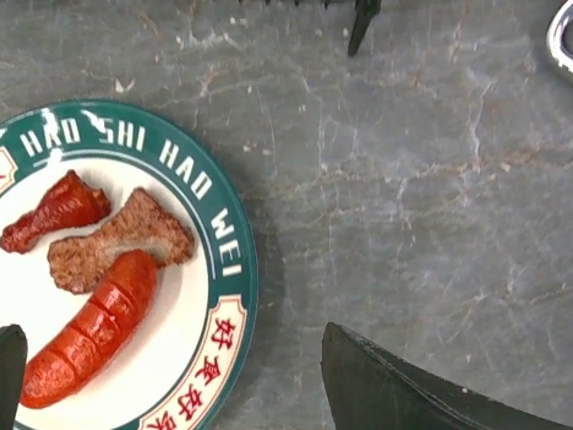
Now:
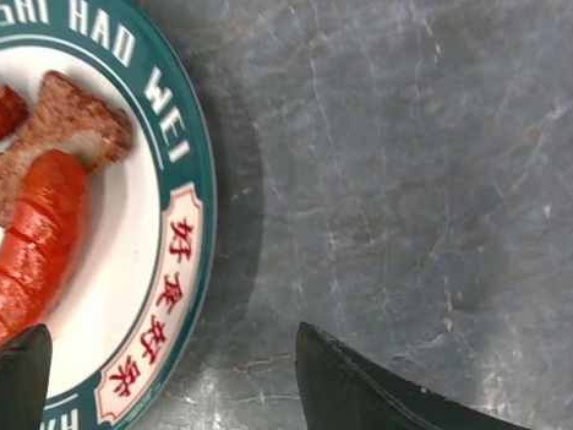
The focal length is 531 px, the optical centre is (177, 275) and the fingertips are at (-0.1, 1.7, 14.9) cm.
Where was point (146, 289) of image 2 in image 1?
[186, 363]
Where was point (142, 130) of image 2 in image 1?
[202, 246]
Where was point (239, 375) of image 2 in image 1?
out of view
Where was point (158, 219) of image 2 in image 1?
[204, 314]
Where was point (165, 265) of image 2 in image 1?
[206, 348]
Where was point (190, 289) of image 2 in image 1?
[227, 371]
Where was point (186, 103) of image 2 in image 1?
[244, 238]
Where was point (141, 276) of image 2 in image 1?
[184, 352]
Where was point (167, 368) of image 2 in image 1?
[202, 425]
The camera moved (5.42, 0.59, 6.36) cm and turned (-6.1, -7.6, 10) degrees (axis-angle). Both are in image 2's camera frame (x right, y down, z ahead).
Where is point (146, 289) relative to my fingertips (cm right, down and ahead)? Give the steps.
Match in image 1: (186, 363)
Lens distortion: small
With the camera's turn undone = (186, 363) rotated by (6.1, 7.6, -10) degrees = (267, 298)
Parallax in x = 267 - 146 = 121 px
Pixels from centre = 267 - 177 = 90 px
Depth = (focal length * move right - pixels from centre * move ahead) / parallax = (531 * 5.42 - 90 * 6.36) / 121 = (2878.02 - 572.4) / 121 = 2305.62 / 121 = 19.1 cm
Right of the camera = (x - centre x) * depth / focal length = (146 - 177) * 19.1 / 531 = -1.1 cm
Down from the camera = (y - centre y) * depth / focal length = (289 - 275) * 19.1 / 531 = 0.5 cm
Offset = (right, down, depth) - fingertips = (-1.1, 0.5, 19.1) - (-0.1, 1.7, 14.9) = (-1.0, -1.2, 4.2) cm
If I closed now, would that point be between the fingertips? no
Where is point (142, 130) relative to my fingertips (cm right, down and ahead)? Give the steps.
Match in image 1: (202, 246)
Lens distortion: small
With the camera's turn undone = (202, 246) rotated by (6.1, 7.6, -10) degrees = (263, 178)
Parallax in x = 263 - 142 = 121 px
Pixels from centre = 263 - 177 = 86 px
Depth = (focal length * move right - pixels from centre * move ahead) / parallax = (531 * 5.42 - 86 * 6.36) / 121 = (2878.02 - 546.96) / 121 = 2331.06 / 121 = 19.3 cm
Right of the camera = (x - centre x) * depth / focal length = (142 - 177) * 19.3 / 531 = -1.3 cm
Down from the camera = (y - centre y) * depth / focal length = (130 - 275) * 19.3 / 531 = -5.3 cm
Offset = (right, down, depth) - fingertips = (-1.3, -5.3, 19.3) - (-0.1, 1.7, 14.9) = (-1.2, -7.0, 4.4) cm
If I closed now, would that point be between the fingertips? no
